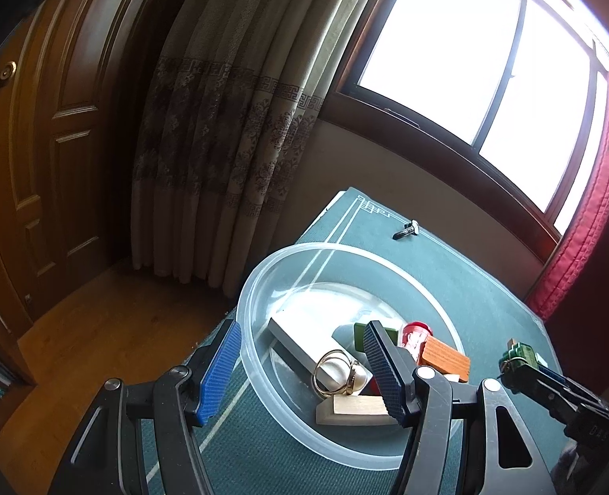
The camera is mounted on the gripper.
Q: Quick one: depth of the pale wooden block at [356, 407]?
1: 45.6 centimeters
2: 12.6 centimeters
3: 23.9 centimeters
A: 2
Q: What's the range from the camera to the orange ridged block at [445, 358]?
1: 8.7 centimeters
2: 17.4 centimeters
A: 2
Q: is the white box at [300, 340] nearer to camera compared to the point at [216, 359]
1: Yes
2: No
A: 2
Q: What depth does the camera see the point at [200, 193] at?
1: 52.1 centimeters
2: 79.0 centimeters
3: 119.7 centimeters
A: 2
Q: How far away from the viewer does the point at [210, 115] sit?
1: 61.2 centimeters
2: 118.2 centimeters
A: 1
Q: camera to the point at [489, 252] longer than camera to the point at [328, 456]?
1: No
2: Yes
A: 2
Q: Estimate depth: the point at [375, 321].
1: 10.9 centimeters
2: 17.0 centimeters
3: 41.0 centimeters
4: 26.4 centimeters
A: 1
